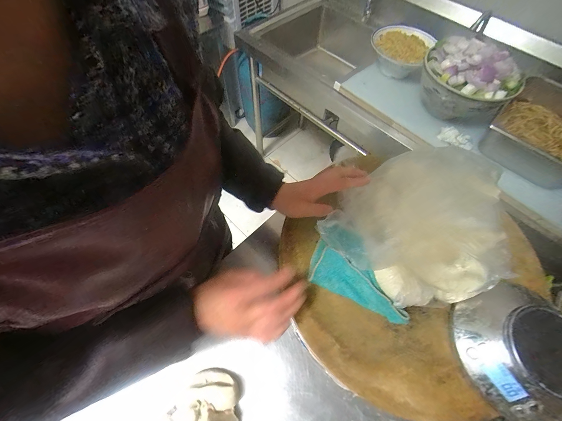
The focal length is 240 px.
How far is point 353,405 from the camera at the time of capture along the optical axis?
413mm

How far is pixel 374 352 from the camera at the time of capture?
14.20 inches

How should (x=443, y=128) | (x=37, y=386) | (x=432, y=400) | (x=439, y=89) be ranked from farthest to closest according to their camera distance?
(x=443, y=128)
(x=439, y=89)
(x=432, y=400)
(x=37, y=386)

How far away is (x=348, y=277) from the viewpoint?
392mm

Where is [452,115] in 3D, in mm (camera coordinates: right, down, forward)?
(476, -265, 658)

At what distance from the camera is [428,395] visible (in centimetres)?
33.6

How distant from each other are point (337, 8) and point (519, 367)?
1379 mm

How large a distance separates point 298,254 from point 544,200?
0.673 metres

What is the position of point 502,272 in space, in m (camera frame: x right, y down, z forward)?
(0.280, 0.079, 0.298)

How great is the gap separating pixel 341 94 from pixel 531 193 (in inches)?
23.45

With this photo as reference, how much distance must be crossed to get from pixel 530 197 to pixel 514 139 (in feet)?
0.549

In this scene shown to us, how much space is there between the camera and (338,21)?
1.100 meters

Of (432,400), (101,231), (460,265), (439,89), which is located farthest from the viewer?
(439,89)

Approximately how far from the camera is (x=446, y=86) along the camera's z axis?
23.43 inches

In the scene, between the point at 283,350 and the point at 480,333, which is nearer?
the point at 480,333

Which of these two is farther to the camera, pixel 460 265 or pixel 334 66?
pixel 334 66

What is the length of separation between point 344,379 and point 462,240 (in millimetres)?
254

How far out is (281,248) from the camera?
430mm

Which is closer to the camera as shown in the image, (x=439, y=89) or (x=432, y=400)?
(x=432, y=400)

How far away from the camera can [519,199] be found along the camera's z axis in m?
0.637

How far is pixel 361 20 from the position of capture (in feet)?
3.328

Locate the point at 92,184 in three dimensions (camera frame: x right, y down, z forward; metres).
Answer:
(-0.122, -0.017, 0.153)

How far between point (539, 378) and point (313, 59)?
1407 millimetres
